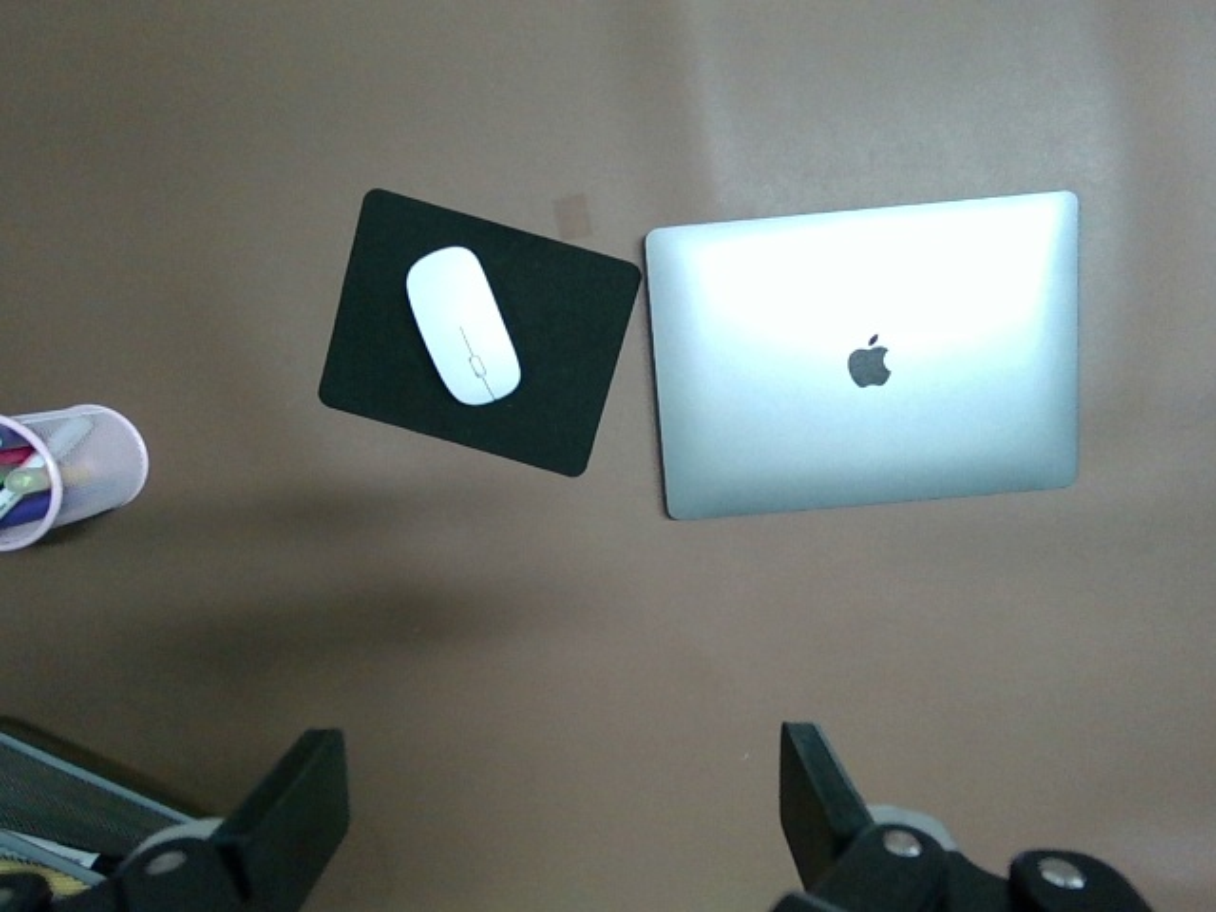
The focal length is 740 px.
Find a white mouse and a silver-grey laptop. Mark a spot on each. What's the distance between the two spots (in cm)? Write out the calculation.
White mouse: at (453, 304), depth ≈ 51.2 cm
Silver-grey laptop: at (871, 356), depth ≈ 52.6 cm
Difference across the image ≈ 29.8 cm
Depth difference = 52.6 - 51.2 = 1.4 cm
Distance = sqrt(difference across the image^2 + depth difference^2) = sqrt(29.8^2 + 1.4^2) = 29.8 cm
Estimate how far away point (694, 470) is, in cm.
54.3
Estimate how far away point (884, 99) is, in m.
0.503
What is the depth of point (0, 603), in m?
0.576
